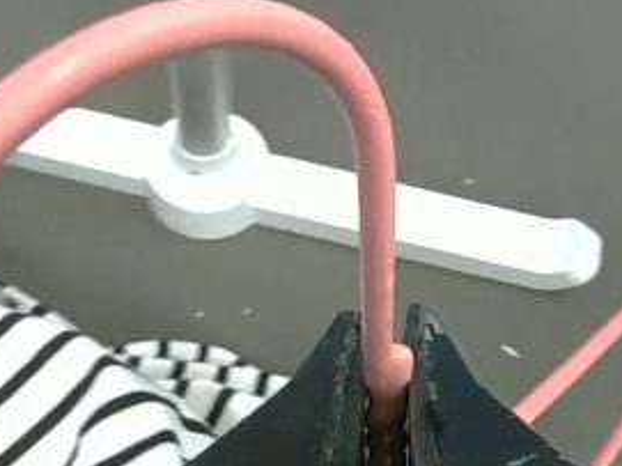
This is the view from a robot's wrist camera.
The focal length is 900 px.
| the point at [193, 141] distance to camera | 389 millimetres |
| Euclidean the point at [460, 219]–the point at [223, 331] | 120 millimetres |
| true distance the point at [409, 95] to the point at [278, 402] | 383 millimetres |
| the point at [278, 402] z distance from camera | 103 millimetres |
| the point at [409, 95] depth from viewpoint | 470 millimetres |
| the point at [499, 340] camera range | 414 millimetres |
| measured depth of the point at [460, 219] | 417 millimetres |
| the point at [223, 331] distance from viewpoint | 411 millimetres |
